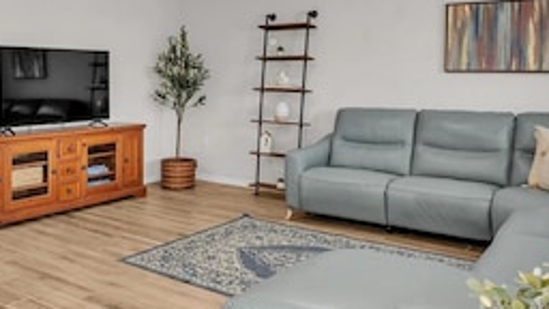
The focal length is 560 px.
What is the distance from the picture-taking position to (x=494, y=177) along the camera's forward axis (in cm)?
424

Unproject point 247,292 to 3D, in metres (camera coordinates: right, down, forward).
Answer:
(-0.10, 0.47, 2.04)

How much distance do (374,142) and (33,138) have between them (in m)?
2.72

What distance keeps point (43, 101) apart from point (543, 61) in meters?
3.96

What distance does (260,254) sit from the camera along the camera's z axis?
3.66 meters

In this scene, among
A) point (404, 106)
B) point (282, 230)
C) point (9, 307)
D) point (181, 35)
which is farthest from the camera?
point (181, 35)

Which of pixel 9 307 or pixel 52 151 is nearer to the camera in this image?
pixel 9 307

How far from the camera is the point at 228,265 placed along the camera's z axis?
11.3 ft

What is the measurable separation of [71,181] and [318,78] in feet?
7.96

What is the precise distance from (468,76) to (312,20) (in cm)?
149

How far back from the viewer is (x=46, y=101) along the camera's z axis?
4.50 metres

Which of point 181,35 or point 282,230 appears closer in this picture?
point 282,230

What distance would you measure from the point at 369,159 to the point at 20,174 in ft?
8.93

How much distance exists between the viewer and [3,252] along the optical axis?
3544mm

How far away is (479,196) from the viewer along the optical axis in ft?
12.7

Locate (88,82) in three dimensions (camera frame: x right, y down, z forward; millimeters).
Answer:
(-1692, -657, 4902)

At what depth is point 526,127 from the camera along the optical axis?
13.9 ft

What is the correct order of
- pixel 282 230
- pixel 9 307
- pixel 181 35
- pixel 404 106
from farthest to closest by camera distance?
pixel 181 35, pixel 404 106, pixel 282 230, pixel 9 307

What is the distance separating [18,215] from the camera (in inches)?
161

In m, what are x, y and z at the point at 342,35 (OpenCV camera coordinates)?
(0.61, -1.12, 5.17)

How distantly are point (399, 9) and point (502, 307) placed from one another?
4.09 m

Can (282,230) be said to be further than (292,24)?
No

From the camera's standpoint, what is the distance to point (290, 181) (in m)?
4.48
